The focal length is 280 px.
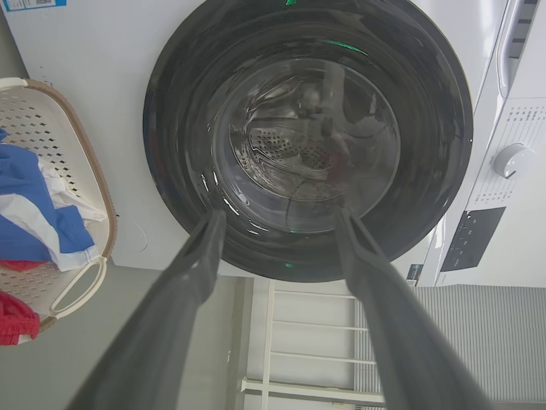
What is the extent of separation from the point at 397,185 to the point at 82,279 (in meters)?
0.638

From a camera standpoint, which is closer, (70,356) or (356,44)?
(356,44)

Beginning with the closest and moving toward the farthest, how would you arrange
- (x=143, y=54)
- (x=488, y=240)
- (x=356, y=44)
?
(x=356, y=44) < (x=143, y=54) < (x=488, y=240)

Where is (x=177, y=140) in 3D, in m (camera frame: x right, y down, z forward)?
(-0.147, -0.100, 0.436)

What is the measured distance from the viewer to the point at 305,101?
0.439 meters

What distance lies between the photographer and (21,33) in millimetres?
427

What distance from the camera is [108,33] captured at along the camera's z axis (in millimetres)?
404

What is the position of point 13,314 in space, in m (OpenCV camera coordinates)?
(-0.300, 0.126, 0.328)

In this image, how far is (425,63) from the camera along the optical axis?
12.95 inches

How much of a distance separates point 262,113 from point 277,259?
0.875ft

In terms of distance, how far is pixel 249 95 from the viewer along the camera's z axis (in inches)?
17.29

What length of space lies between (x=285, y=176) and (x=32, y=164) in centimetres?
39.8

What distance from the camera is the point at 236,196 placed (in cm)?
52.1

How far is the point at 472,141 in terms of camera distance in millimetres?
369

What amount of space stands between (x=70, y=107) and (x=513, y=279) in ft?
3.033

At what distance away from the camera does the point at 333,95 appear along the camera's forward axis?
0.420 meters

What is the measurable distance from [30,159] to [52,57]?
166 millimetres

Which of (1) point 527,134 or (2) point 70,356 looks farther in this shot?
(2) point 70,356

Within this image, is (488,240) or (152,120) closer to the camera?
(152,120)

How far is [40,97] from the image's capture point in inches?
14.87

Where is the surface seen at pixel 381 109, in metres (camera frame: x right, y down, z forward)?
(0.163, -0.144, 0.403)

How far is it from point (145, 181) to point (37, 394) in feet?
1.486

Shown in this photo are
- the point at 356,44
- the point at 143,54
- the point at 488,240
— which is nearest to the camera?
the point at 356,44
